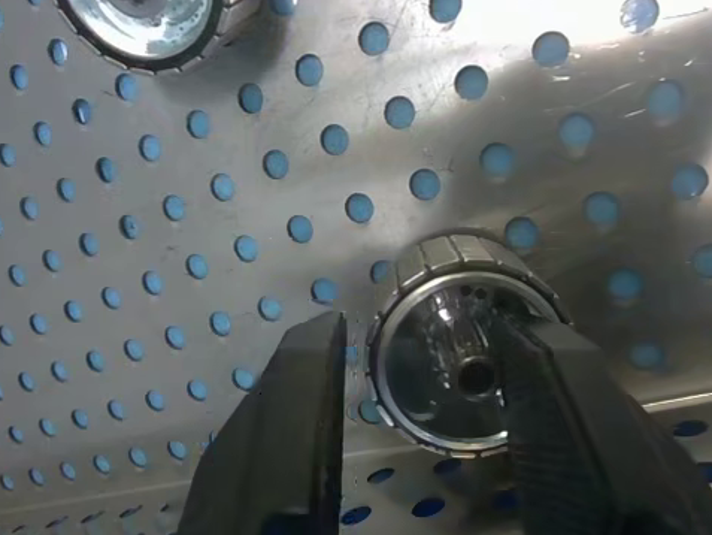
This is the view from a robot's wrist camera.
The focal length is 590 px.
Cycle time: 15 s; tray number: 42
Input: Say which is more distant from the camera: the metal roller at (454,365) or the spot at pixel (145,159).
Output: The spot at pixel (145,159).
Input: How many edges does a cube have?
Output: 12 edges
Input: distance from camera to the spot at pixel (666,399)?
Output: Roughly 11.4 cm.
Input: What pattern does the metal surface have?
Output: It has rows of round holes with blue showing through them.
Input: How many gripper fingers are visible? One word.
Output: Two
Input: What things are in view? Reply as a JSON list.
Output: ["perforated metal surface", "round metal part with ridged rim", "round metal part with ridged rim", "dark gripper finger", "dark gripper finger"]
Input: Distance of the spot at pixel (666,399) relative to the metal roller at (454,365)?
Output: Roughly 4.4 cm.
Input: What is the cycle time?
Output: 15 s
